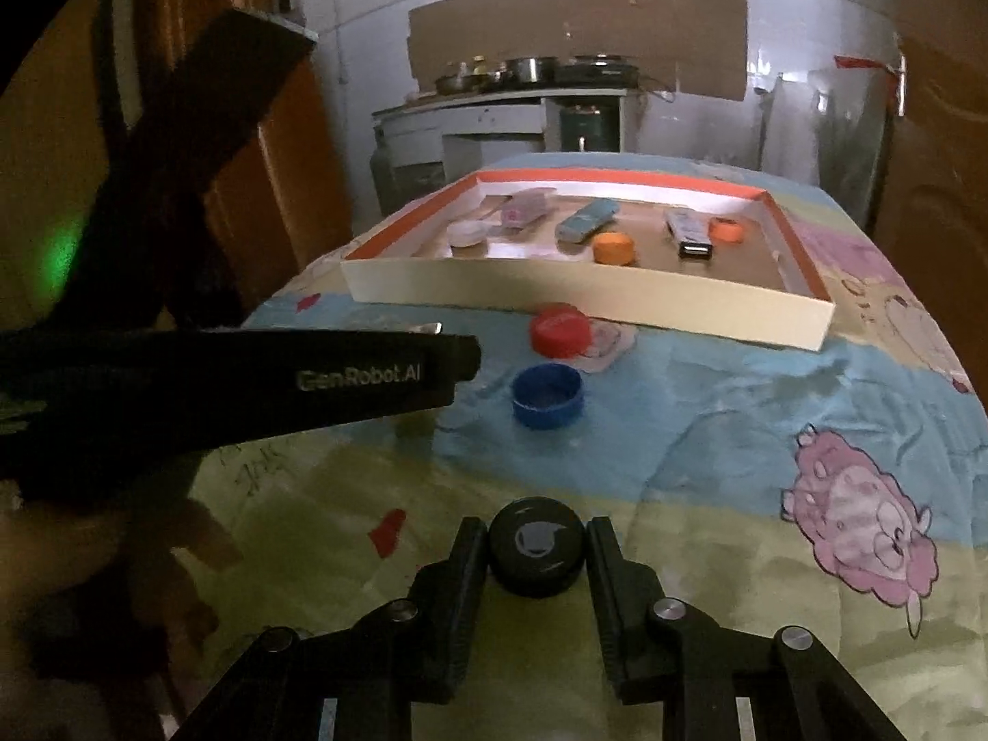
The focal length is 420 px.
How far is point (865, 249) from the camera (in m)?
0.312
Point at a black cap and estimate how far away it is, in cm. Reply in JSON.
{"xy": [537, 539], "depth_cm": 11.8}
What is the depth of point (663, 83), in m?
1.475
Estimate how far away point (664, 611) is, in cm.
7.2
